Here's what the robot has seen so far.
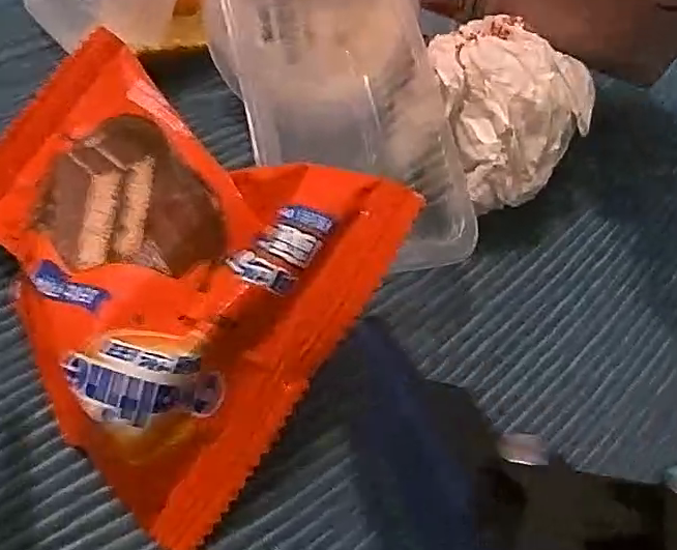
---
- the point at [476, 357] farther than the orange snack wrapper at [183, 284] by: 61 millimetres
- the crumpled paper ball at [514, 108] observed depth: 172 millimetres
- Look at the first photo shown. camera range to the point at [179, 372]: 110 millimetres
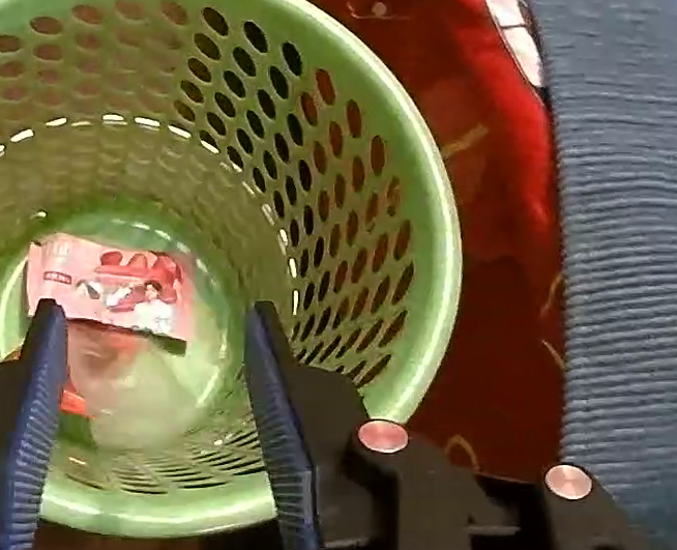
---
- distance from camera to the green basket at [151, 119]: 400 millimetres
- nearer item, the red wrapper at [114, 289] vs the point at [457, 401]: the point at [457, 401]
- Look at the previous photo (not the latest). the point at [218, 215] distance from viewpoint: 127 millimetres
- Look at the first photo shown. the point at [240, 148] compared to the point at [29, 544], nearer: the point at [29, 544]
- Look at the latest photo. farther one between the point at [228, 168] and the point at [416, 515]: the point at [228, 168]
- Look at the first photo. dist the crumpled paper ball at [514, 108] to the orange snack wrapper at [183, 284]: 107 millimetres
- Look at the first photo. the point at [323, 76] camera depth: 187 millimetres
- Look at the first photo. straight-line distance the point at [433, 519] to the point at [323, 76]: 139 millimetres
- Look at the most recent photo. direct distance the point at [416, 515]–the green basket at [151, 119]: 378 millimetres
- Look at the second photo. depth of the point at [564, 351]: 234 millimetres
